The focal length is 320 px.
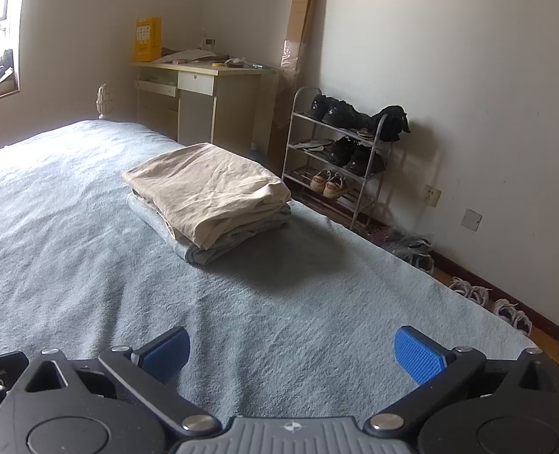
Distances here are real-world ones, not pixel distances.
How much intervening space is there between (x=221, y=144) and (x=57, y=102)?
1.04 m

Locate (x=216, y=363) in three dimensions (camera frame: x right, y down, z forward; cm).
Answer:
(-7.3, 15.2, 33.7)

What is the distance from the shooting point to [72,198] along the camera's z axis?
599mm

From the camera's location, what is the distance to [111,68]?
157.5 cm

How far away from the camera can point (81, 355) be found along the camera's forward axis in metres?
0.31

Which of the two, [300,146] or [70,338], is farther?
[300,146]

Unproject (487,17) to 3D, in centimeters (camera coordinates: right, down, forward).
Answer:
(85.3, -91.1, 92.7)

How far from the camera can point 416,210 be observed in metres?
1.46

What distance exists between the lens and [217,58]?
1.61 meters

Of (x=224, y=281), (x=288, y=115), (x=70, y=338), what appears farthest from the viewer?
(x=288, y=115)

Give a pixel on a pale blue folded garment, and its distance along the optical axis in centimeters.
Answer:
(192, 250), 46.8 centimeters

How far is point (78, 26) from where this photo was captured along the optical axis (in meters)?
1.29

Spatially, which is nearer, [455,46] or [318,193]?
[455,46]

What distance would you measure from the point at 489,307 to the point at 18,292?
166.8cm

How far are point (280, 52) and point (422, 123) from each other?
2.735 ft

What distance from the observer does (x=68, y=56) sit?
133.9cm

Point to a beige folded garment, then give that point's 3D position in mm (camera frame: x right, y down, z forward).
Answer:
(204, 189), at (-126, -64, 533)

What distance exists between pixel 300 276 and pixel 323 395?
20.7 cm

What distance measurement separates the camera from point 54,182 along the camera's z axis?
0.65 meters
